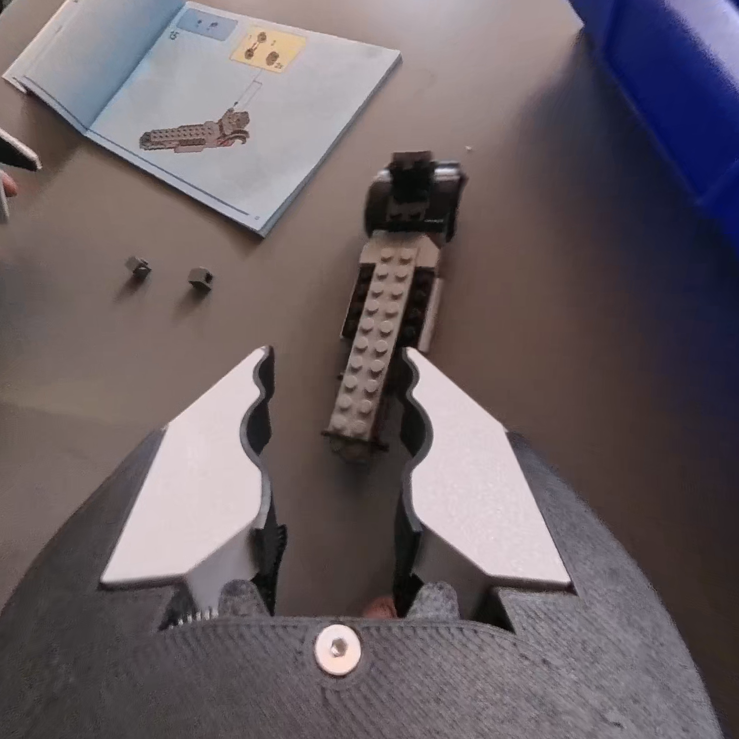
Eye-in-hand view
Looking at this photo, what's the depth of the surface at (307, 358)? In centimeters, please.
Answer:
17.6 centimetres
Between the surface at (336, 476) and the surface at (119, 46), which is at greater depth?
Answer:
The surface at (119, 46)
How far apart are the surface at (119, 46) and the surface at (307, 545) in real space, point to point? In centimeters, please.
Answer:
35.4 centimetres
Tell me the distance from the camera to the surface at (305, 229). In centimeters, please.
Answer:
19.9 centimetres
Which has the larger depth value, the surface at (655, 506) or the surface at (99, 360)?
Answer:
The surface at (99, 360)
